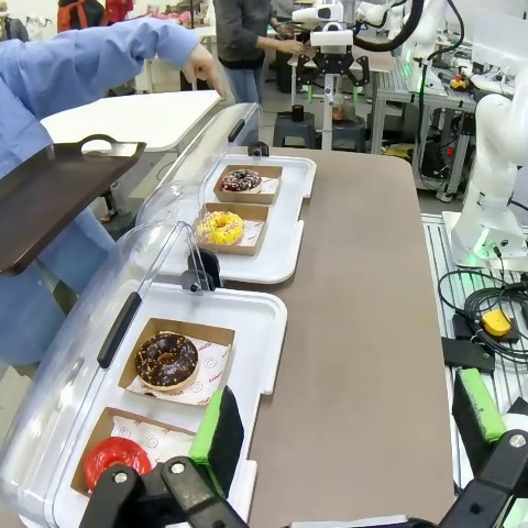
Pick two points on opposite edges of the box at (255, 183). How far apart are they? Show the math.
True size ≈ 15.0 cm
Edges: (216, 182), (280, 185)
Size in pixels = √((280 - 216)² + (185 - 182)²) = 64 px
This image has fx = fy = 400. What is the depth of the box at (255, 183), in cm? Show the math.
Distance from the camera = focal length × true size / size in pixels = 400 × 15.0 / 64 = 93.8 cm
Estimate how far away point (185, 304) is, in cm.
63.7
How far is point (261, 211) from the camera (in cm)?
81.6
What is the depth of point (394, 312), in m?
0.66
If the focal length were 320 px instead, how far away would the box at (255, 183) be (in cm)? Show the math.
Distance from the camera = focal length × true size / size in pixels = 320 × 15.0 / 64 = 75.0 cm
